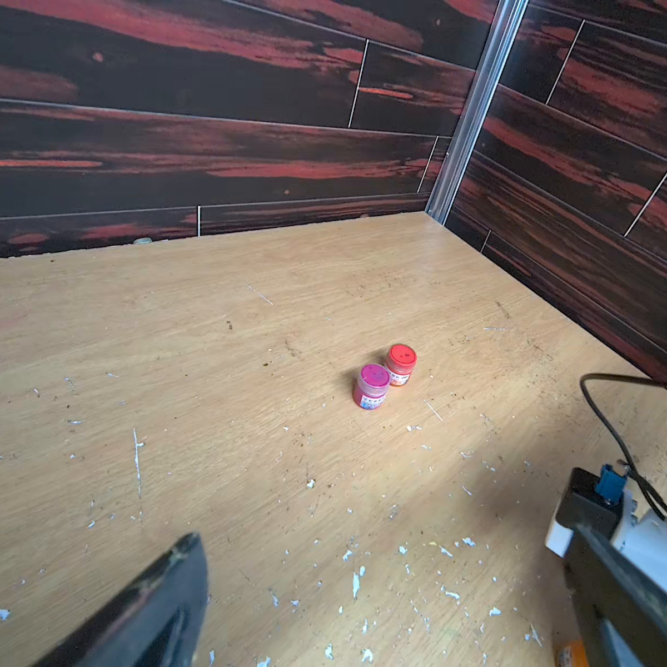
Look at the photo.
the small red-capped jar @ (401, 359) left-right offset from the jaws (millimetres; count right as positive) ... 20
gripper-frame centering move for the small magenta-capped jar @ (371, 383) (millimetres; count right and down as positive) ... -11, 116
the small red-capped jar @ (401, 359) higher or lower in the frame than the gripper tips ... higher
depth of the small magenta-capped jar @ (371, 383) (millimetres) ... 369
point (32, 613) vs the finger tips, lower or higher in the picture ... lower
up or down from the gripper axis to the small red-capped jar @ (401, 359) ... down
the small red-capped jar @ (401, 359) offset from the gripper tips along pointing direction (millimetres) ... 291
